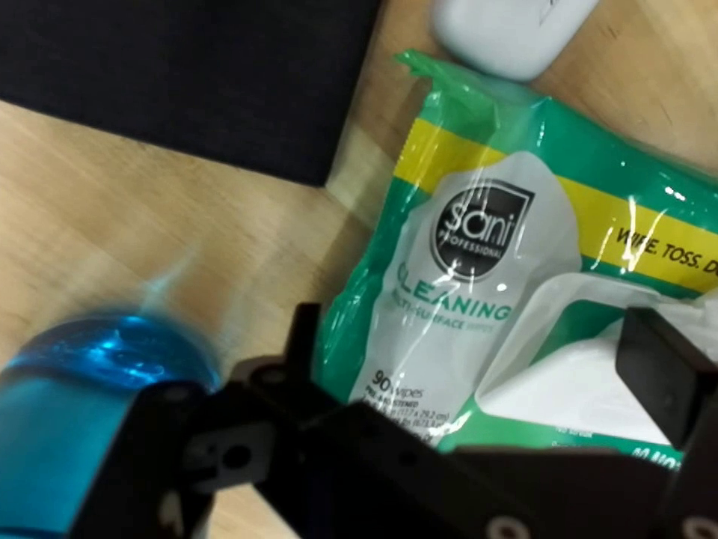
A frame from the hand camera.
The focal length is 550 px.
the spot at (635,120) distance from viewpoint - 223 mm
the spot at (68,496) camera depth - 155 mm
3D dist the spot at (68,496) to the bottle at pixel (37,450) - 20 mm
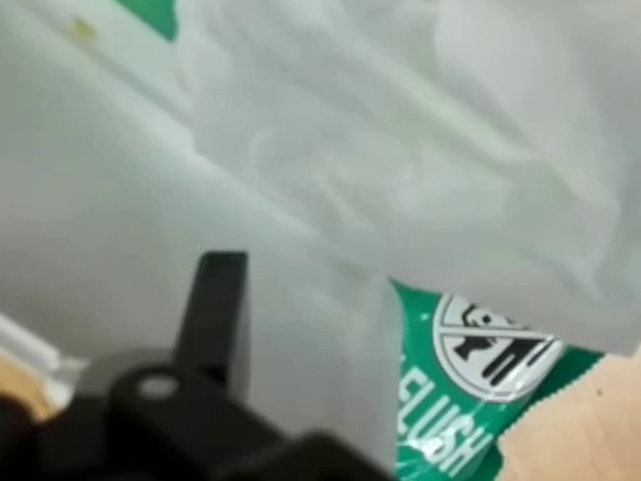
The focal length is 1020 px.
the spot at (551,320) distance from viewpoint - 171 mm
the wipe at pixel (440,120) camera depth - 165 mm
3D dist the wipe at pixel (440,120) to the lid at pixel (36,163) - 66 mm
